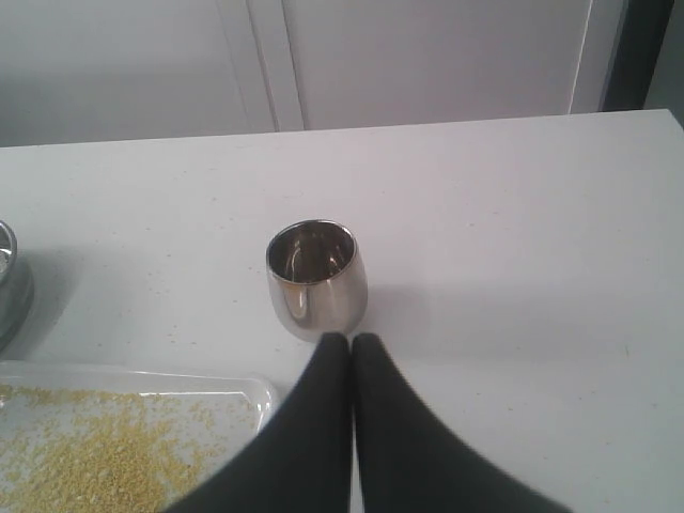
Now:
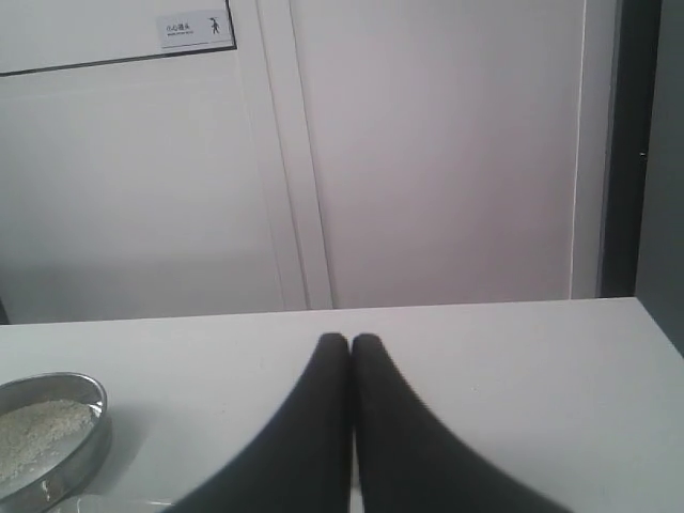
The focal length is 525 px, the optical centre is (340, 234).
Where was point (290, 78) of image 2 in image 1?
out of view
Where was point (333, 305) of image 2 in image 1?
[305, 125]
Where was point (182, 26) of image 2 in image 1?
out of view
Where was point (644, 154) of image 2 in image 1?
out of view
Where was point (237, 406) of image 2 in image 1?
[187, 249]
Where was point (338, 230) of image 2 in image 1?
[308, 33]
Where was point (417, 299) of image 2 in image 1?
[399, 118]
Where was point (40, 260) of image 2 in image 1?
out of view
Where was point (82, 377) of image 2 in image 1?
out of view
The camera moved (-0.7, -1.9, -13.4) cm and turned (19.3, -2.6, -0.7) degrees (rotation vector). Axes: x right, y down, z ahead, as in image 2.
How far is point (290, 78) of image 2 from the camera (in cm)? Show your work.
Match in image 1: out of view, so can't triangulate
Depth by eye ≈ 111.2 cm
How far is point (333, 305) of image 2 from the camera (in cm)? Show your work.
Match in image 1: (305, 125)
Lens distortion: small
Corrected for the turn = (305, 125) rotated by (-19.3, 2.6, 0.7) degrees = (330, 304)
Disparity in x = 330 - 333 = -3 px, too small to triangulate
Depth by eye ≈ 132.7 cm
